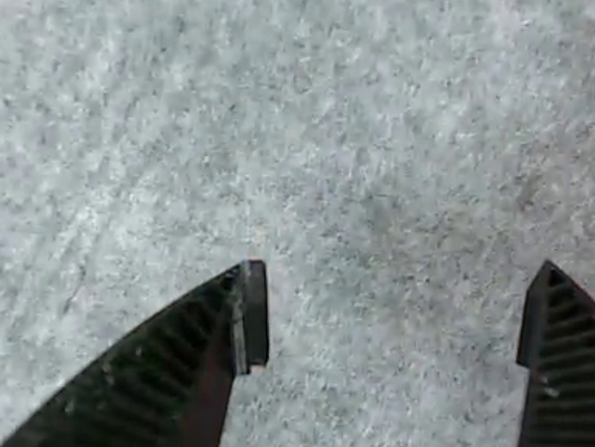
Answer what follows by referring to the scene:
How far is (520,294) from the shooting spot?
174 mm

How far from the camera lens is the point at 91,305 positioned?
0.557 feet

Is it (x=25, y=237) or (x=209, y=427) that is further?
(x=25, y=237)

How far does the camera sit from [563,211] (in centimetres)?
17.0

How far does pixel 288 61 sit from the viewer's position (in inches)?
6.25

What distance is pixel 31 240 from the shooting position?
16.6 cm

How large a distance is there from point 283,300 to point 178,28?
6.9cm

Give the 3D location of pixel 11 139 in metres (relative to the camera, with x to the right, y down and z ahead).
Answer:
(-0.066, -0.019, 0.161)

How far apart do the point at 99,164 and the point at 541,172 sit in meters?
0.104

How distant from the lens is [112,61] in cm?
15.7

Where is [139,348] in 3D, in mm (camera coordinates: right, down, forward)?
(-23, 18, 105)

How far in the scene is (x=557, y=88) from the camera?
0.164m

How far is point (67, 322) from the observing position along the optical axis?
0.170 metres

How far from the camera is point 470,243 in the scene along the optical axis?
0.561 feet

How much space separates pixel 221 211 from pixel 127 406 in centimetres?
7.7

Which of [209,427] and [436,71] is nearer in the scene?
[209,427]

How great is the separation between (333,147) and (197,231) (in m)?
0.038

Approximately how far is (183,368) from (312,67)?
8.3cm

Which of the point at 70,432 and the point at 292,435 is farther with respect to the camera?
the point at 292,435

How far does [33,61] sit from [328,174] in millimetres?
72

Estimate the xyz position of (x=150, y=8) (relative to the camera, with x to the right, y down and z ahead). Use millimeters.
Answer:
(-33, -48, 155)
